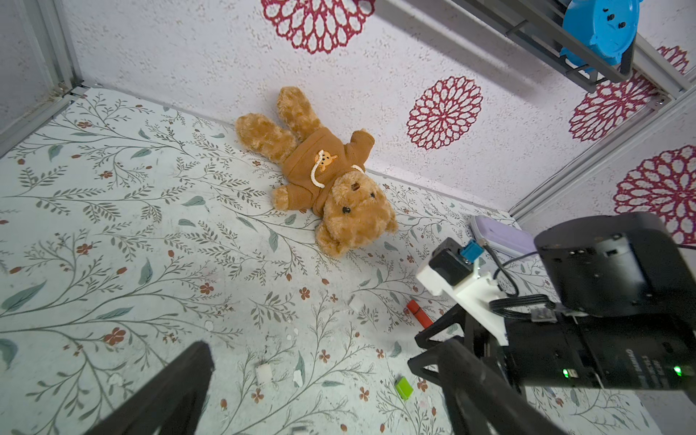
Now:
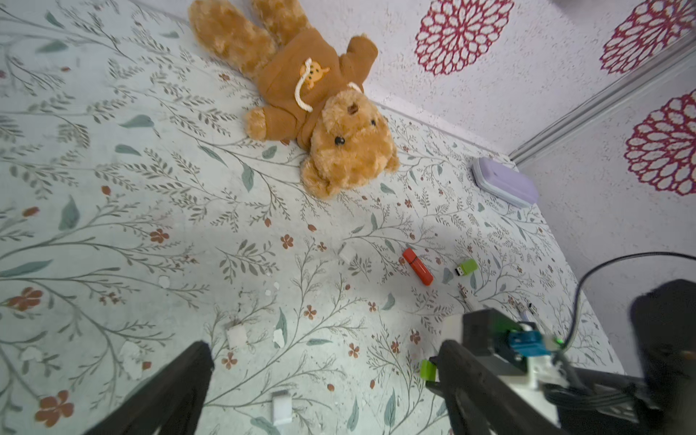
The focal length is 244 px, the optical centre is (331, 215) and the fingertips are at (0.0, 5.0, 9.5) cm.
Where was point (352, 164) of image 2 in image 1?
[357, 228]
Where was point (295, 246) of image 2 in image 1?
[312, 297]
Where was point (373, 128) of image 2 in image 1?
[373, 199]
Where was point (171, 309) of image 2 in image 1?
[213, 348]
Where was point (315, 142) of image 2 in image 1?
[327, 211]
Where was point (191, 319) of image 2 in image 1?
[228, 357]
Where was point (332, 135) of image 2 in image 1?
[340, 206]
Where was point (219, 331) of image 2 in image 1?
[250, 369]
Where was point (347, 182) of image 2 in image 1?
[354, 242]
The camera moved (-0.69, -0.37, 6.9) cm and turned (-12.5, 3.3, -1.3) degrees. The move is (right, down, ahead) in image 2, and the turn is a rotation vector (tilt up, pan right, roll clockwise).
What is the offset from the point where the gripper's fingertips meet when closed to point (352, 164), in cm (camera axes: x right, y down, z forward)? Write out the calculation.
Same point in image 1: (357, 228)
Lens distortion: small, but non-square pixels can throw off triangulation
Depth ≈ 30.8 cm
Right of the camera ≈ 2.7 cm
Down from the camera ≈ -6.1 cm
Offset = (right, down, depth) - fingertips = (2.7, -6.1, 30.8) - (0.0, 5.0, 9.5) = (2.7, -11.1, 21.3) cm
Would closing now pinch that exact spot? no
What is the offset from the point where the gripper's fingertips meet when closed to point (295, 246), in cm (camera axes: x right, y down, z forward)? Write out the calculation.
Same point in image 1: (312, 297)
Lens distortion: small
Corrected for the turn = (312, 297) rotated by (12.5, -3.3, 1.3) degrees = (298, 241)
Parallax in y = 241 - 246 = -5 px, too small to triangulate
Depth ≈ 29.2 cm
Right of the camera ≈ -4.2 cm
Down from the camera ≈ 3.5 cm
Offset = (right, down, depth) - fingertips = (-4.2, 3.5, 29.2) - (0.0, 5.0, 9.5) = (-4.2, -1.5, 19.7) cm
Would closing now pinch that exact spot? no
